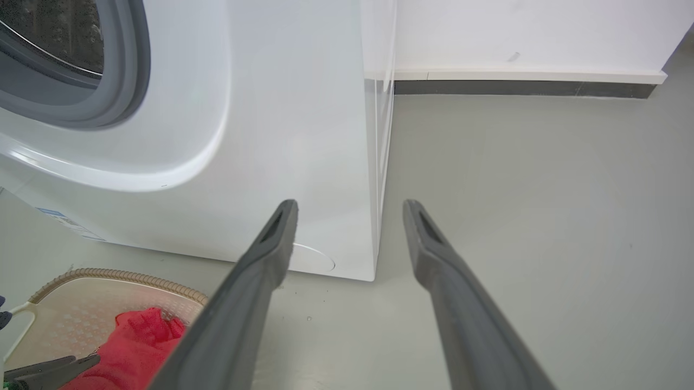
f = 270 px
Is the distance from the camera to the dark skirting strip near (515, 88) greater than the distance to the surface at (162, 316)? (yes/no) Yes.
Verify: the surface at (241, 47) has smaller depth from the camera than the white wall near (515, 32). (yes/no) Yes.
Looking at this photo, what's the depth of the surface at (394, 184)? Roughly 58.7 centimeters.
